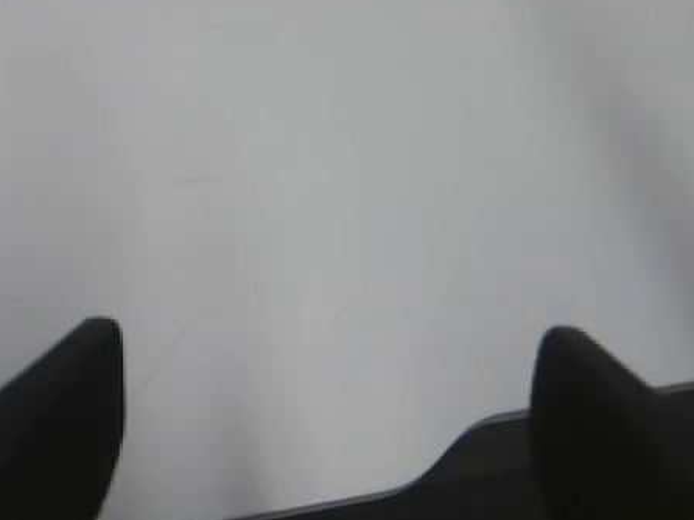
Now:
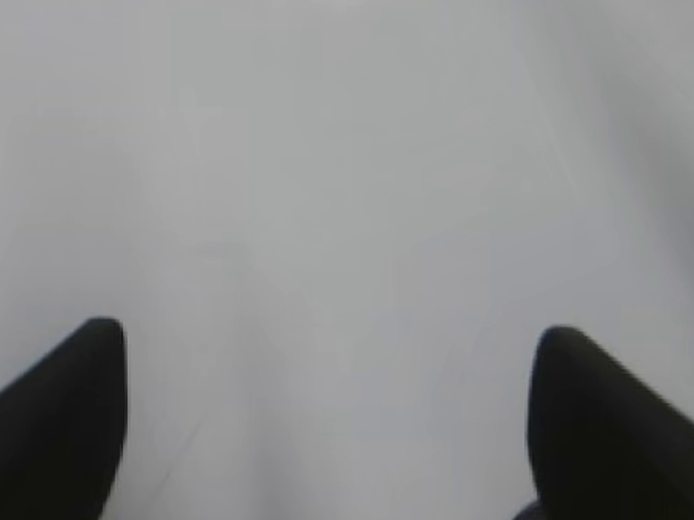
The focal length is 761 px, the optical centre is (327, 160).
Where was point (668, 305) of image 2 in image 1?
[619, 259]
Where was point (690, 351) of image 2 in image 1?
[635, 300]
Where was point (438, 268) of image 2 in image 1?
[412, 212]
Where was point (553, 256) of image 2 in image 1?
[519, 208]
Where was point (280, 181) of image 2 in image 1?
[270, 122]
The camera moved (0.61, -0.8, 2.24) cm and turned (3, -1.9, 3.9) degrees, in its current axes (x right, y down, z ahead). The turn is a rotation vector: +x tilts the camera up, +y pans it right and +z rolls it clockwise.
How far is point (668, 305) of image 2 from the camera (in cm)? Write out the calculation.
Match in image 1: (619, 259)
Lens distortion: small
Corrected for the turn = (619, 259) rotated by (-3, 1.9, -3.9) degrees = (658, 280)
Disparity in y = 280 − 305 = -25 px
Pixels from centre = 280 − 160 = 120 px
Depth = (focal length × move down − pixels from centre × move ahead) ÷ disparity = (761 × (-0.8) − 120 × 2.24) ÷ (-25) = (-608.8 − 268.8) ÷ (-25) = -877.6 ÷ (-25) = 35.1 cm
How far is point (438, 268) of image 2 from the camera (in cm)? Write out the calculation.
Match in image 1: (412, 212)
Lens distortion: small
Corrected for the turn = (412, 212) rotated by (-3, 1.9, -3.9) degrees = (443, 246)
Disparity in y = 246 − 268 = -22 px
Pixels from centre = 246 − 160 = 86 px
Depth = (focal length × move down − pixels from centre × move ahead) ÷ disparity = (761 × (-0.8) − 86 × 2.24) ÷ (-22) = (-608.8 − 192.64) ÷ (-22) = -801.44 ÷ (-22) = 36.4 cm
